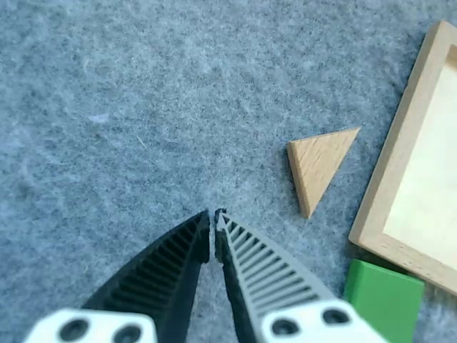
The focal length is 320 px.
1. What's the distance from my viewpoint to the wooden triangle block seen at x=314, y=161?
about 139 mm
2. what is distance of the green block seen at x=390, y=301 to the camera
about 139 mm
